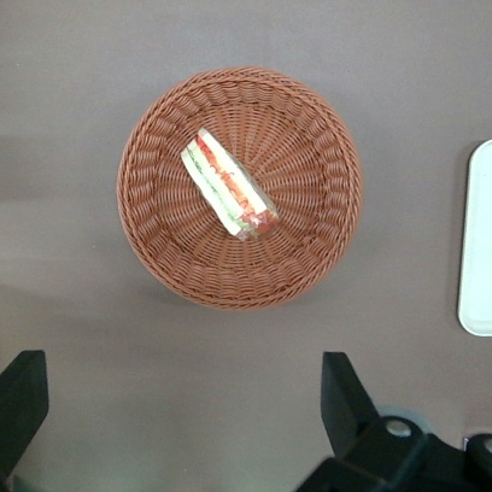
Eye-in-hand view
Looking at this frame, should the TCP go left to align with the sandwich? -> no
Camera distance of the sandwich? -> From the look of it, the sandwich is 51.0 cm from the camera.
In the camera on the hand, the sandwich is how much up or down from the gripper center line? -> In tool coordinates, the vertical delta from the gripper's pointing axis to the sandwich is 1.9 cm up.
